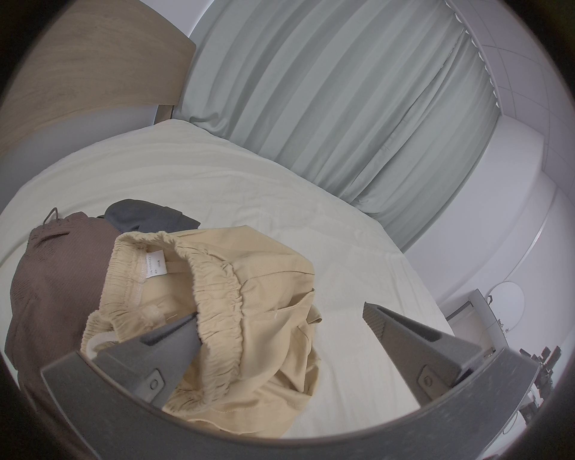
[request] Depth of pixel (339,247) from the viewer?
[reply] ~53.3 cm.
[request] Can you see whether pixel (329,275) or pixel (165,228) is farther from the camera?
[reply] Pixel (329,275).
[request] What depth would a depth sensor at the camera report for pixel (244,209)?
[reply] ~40.1 cm.
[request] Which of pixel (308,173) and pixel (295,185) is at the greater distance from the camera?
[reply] Pixel (308,173).
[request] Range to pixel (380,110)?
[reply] ~82.8 cm.
